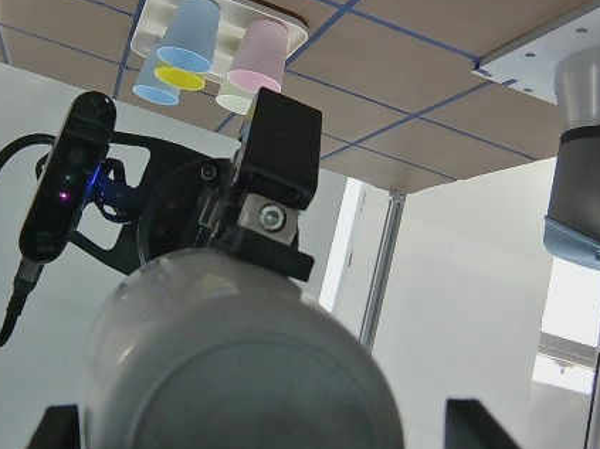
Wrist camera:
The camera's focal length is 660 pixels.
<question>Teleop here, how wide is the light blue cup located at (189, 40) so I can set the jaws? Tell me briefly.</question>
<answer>6.5 cm</answer>
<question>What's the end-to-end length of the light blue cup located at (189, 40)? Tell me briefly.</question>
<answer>It's 9.9 cm long.</answer>
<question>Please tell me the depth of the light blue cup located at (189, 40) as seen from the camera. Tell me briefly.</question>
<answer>It's 85.2 cm away.</answer>
